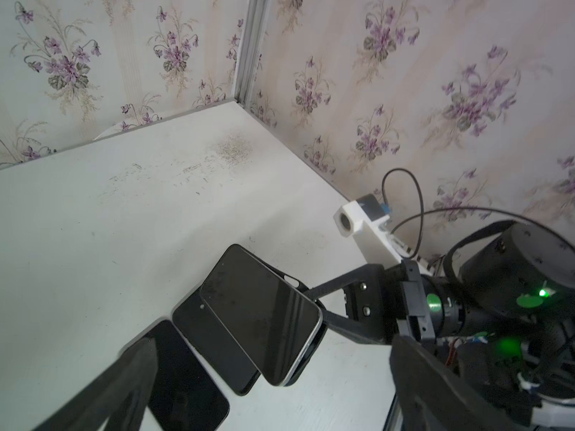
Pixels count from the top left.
Which of pixel column 155, row 213 and pixel column 559, row 372 is at the front, depth-wise?
A. pixel column 155, row 213
B. pixel column 559, row 372
B
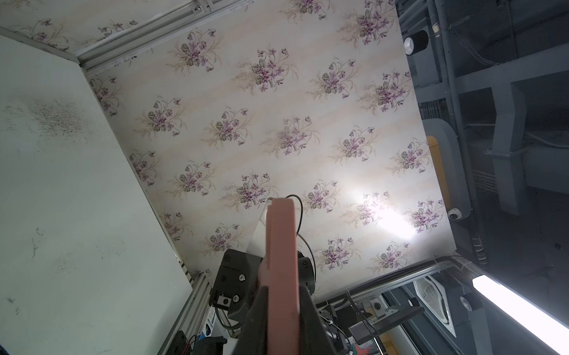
Which of pixel column 182, row 251 and pixel column 525, row 153 is at the front, depth-wise?
A. pixel column 182, row 251
B. pixel column 525, row 153
A
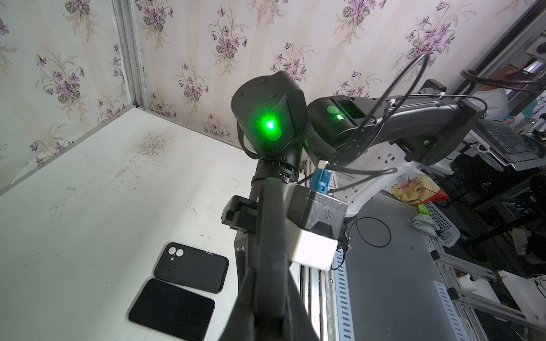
Which of pixel column 55, row 326 and pixel column 446, row 228 is at the front, depth-wise?
A. pixel column 446, row 228
B. pixel column 55, row 326
B
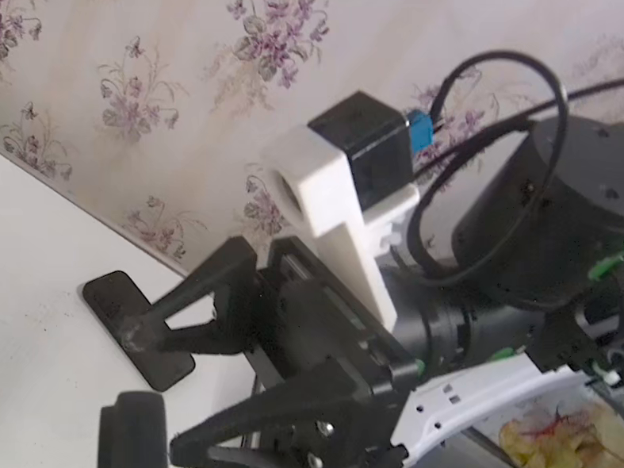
Which of pixel column 408, row 211 and pixel column 44, row 459 is at the front, depth-wise?
A. pixel column 408, row 211
B. pixel column 44, row 459
A
